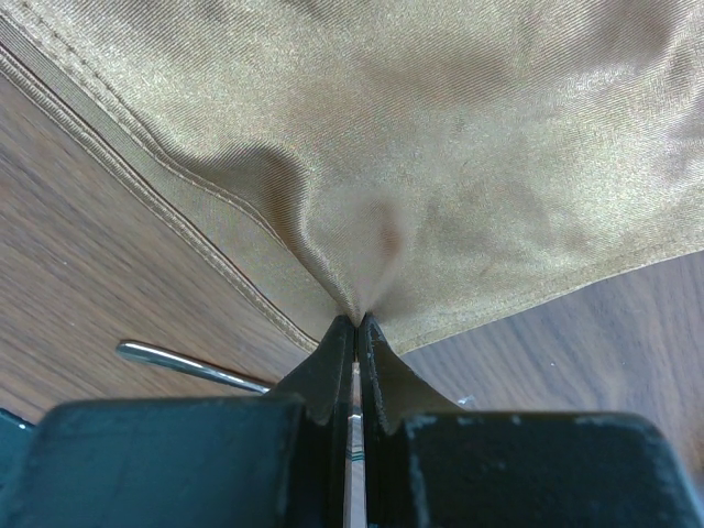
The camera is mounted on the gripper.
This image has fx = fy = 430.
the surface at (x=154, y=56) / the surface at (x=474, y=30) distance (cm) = 7.9
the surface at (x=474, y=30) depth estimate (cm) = 10.0
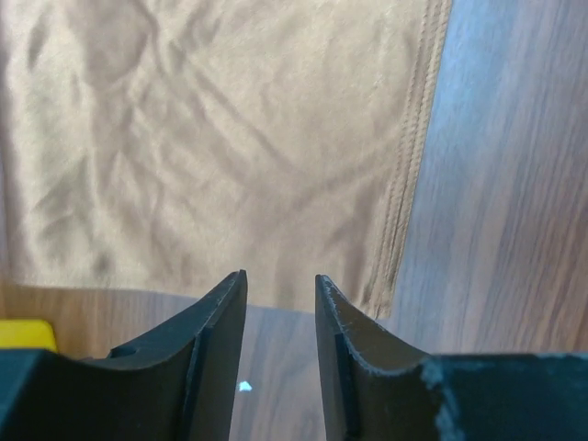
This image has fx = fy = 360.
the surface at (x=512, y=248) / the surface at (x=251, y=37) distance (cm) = 18.7
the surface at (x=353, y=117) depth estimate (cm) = 19.5
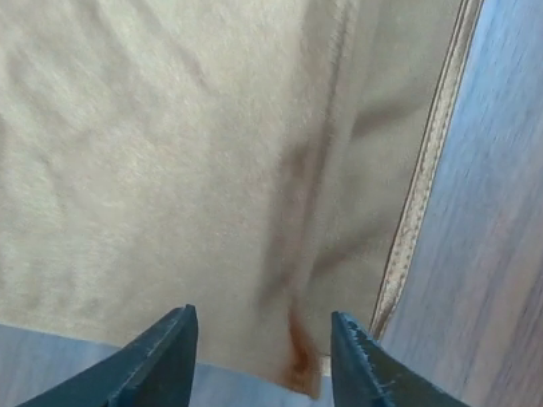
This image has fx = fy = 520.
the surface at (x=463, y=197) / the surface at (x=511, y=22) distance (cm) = 6.3
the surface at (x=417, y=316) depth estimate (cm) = 19.4
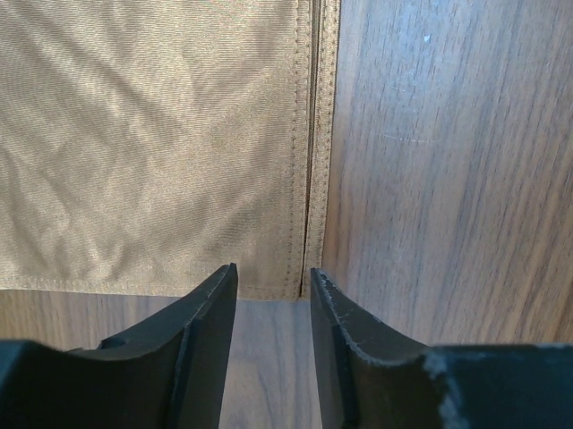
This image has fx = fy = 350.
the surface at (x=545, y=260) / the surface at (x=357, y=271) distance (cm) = 8.3
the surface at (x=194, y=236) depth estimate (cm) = 16.5
